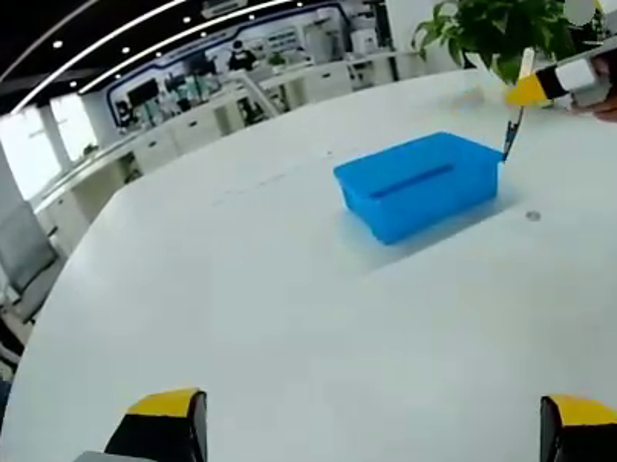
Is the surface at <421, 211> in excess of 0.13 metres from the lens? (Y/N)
Y
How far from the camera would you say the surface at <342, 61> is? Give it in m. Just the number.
2.48
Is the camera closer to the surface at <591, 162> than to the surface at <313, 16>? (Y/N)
Y
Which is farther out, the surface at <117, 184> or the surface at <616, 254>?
surface at <117, 184>
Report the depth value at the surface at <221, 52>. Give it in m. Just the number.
4.26
